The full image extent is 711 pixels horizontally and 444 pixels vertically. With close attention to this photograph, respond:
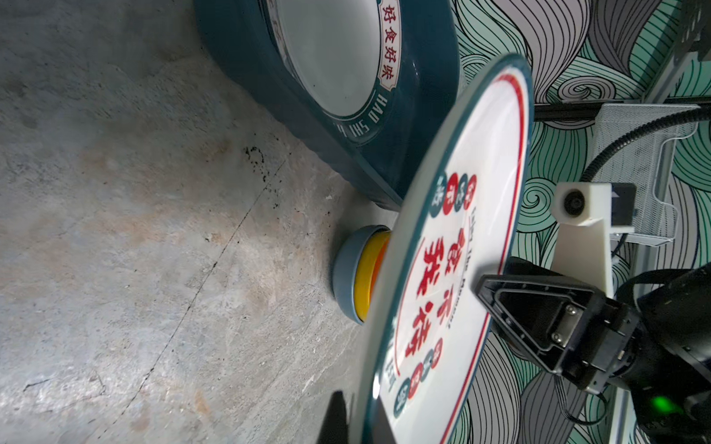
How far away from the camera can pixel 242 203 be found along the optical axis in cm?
23.9

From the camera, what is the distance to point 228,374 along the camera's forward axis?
245 millimetres

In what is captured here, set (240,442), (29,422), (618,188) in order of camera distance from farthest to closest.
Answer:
(240,442) > (618,188) > (29,422)

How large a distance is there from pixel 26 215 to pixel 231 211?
4.34 inches

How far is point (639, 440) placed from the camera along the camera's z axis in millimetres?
599

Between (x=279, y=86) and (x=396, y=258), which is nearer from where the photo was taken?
(x=396, y=258)

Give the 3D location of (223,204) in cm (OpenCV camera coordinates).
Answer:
(-10.0, -1.2, 22.5)

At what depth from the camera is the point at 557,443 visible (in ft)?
2.148

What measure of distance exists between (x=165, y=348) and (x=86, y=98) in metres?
0.147

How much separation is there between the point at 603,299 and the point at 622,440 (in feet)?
2.115

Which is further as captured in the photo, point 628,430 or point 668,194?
point 668,194

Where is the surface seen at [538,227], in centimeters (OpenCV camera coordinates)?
(46.5, 1.6, 77.0)

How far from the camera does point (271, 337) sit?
0.284m

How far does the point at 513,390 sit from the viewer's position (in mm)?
714

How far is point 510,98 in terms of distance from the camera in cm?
13.7

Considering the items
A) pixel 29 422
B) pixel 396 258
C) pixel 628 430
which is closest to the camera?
pixel 396 258

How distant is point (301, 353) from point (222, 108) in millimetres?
243

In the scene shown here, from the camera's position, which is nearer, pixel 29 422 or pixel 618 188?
pixel 29 422

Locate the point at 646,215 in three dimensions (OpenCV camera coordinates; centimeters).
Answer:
(58.5, -1.1, 61.1)

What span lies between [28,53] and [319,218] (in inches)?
9.07

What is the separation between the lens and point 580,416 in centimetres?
64.9

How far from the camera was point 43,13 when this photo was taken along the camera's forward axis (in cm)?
13.7

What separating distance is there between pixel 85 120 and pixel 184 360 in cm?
15.4
